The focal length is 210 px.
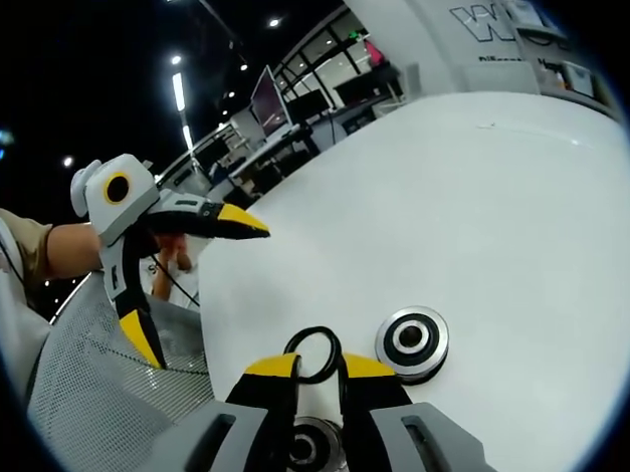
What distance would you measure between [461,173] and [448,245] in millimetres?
129

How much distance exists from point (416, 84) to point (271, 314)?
2265 mm

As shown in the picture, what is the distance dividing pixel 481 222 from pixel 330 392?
0.183m

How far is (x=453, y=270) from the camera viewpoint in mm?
132

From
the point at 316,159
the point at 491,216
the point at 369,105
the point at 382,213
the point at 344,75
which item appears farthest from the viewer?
the point at 344,75

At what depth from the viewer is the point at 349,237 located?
0.229 meters

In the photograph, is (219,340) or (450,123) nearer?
(219,340)

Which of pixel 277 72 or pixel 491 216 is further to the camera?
pixel 277 72

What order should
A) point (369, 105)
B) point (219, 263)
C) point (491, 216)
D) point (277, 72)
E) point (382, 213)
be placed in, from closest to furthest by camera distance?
1. point (491, 216)
2. point (382, 213)
3. point (219, 263)
4. point (369, 105)
5. point (277, 72)

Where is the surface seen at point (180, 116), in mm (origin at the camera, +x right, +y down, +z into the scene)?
(-2440, -2203, 2850)

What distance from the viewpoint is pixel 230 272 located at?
0.314 meters

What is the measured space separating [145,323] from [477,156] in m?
0.414

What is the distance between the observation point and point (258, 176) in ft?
10.679

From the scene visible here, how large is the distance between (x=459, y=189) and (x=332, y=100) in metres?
3.998

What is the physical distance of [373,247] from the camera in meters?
0.198

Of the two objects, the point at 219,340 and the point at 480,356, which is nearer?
the point at 480,356

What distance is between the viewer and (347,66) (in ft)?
8.697

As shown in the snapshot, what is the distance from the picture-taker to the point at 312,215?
315 millimetres

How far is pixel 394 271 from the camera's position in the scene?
0.163m

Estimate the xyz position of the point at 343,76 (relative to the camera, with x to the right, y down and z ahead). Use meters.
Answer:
(0.454, -2.717, 2.850)

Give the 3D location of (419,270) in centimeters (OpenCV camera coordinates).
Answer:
(8.1, 2.6, 15.0)

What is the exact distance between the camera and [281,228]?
0.337 m

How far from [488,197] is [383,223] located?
12.1 cm
